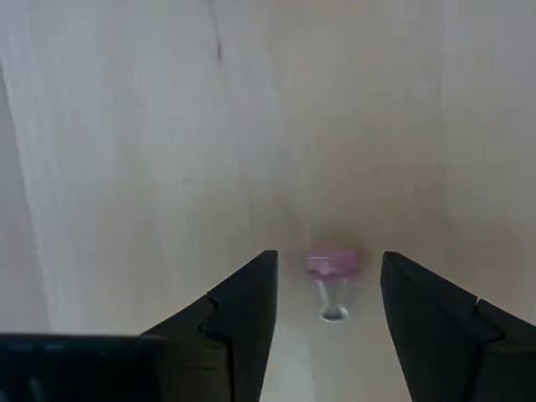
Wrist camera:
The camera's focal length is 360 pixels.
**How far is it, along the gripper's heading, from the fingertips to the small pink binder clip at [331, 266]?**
0.010 m or so.

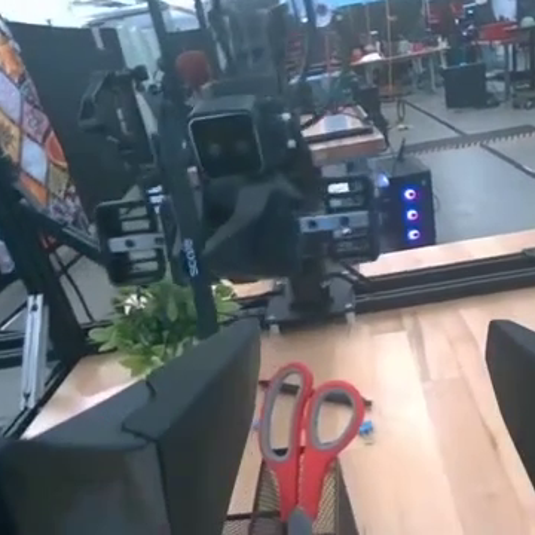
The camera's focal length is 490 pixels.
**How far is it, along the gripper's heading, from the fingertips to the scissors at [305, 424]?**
0.180 m or so.

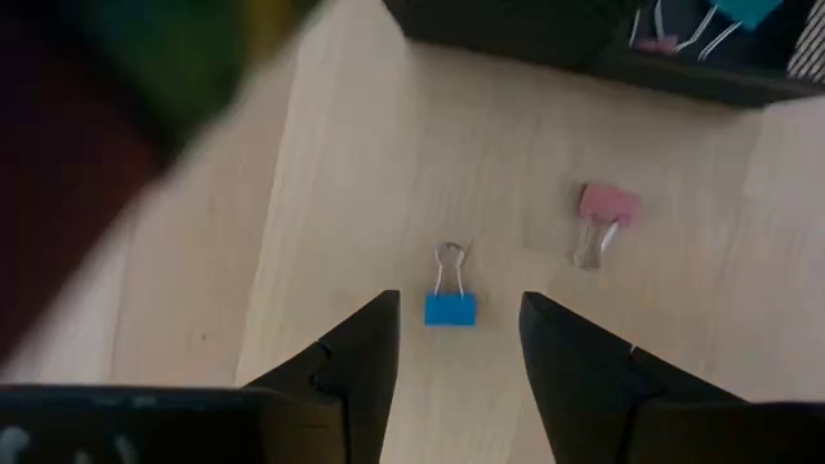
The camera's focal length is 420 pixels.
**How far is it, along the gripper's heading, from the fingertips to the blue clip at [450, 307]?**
0.022 m or so.

